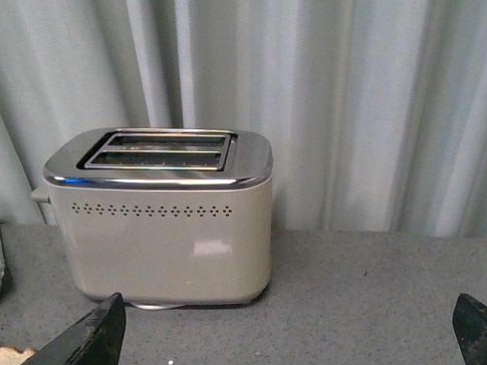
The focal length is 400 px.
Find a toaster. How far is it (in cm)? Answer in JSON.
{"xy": [163, 221], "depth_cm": 42.2}
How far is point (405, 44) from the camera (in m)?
0.505
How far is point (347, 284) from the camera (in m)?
0.537
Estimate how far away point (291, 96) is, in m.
0.552
